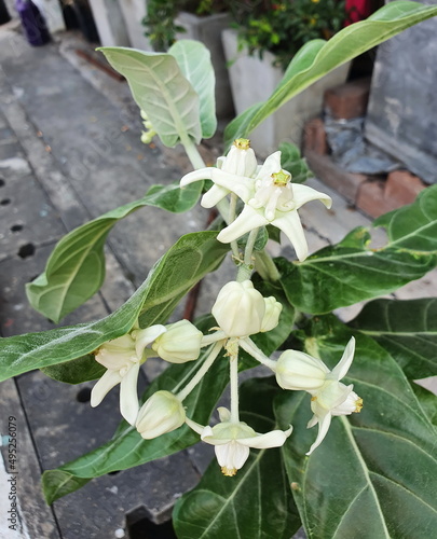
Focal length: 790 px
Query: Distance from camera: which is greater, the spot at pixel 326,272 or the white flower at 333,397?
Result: the spot at pixel 326,272
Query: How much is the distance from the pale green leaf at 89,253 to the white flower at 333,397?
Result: 0.151 metres
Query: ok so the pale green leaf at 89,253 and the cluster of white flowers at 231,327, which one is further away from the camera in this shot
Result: the pale green leaf
